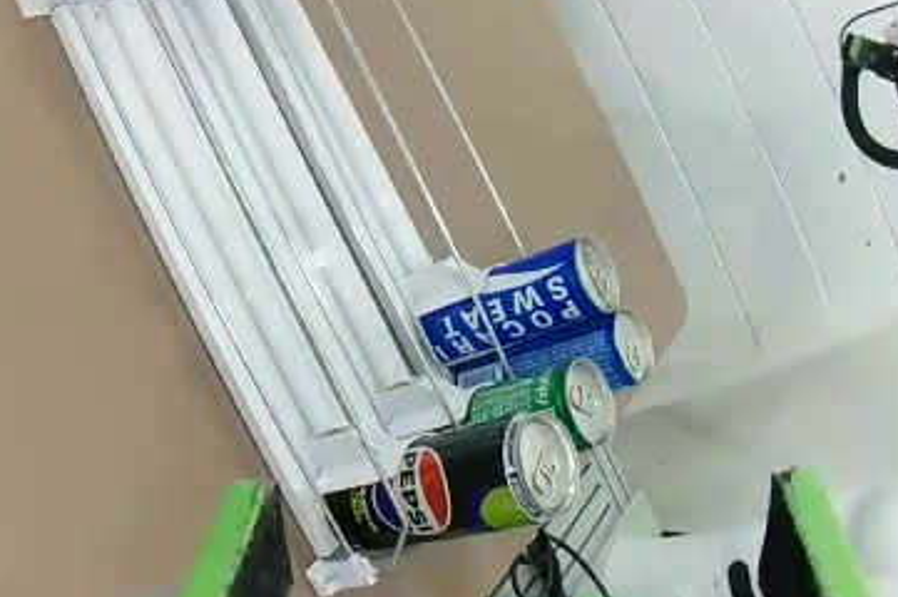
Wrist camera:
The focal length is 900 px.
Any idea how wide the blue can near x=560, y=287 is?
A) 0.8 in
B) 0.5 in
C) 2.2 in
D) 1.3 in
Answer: C) 2.2 in
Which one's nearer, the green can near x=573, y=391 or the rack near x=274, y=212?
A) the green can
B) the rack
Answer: A) the green can
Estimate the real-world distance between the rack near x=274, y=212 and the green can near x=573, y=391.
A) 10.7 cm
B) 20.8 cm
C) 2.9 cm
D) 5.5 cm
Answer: B) 20.8 cm
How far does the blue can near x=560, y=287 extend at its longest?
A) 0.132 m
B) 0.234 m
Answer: A) 0.132 m
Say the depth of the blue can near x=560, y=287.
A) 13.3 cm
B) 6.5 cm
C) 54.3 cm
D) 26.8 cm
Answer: C) 54.3 cm
